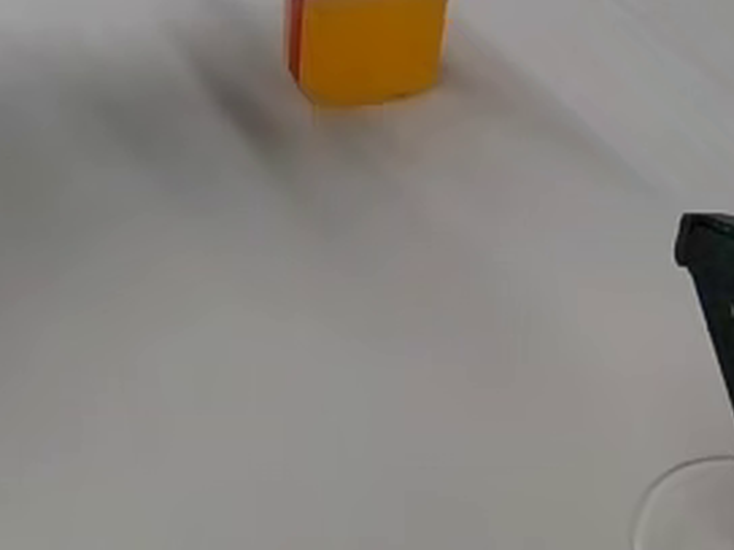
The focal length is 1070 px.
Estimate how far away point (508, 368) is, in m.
0.29
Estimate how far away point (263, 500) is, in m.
0.26
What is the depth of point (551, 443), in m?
0.27
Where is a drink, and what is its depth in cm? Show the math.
Position in the image: (360, 47)
Edges: (291, 50), (441, 34)
Size in pixels = sqrt((441 - 291)^2 + (50 - 34)^2) = 151 px
Actual size: about 5.5 cm
Distance = focal length * actual size / size in pixels = 1070 * 5.5 / 151 = 39.0 cm
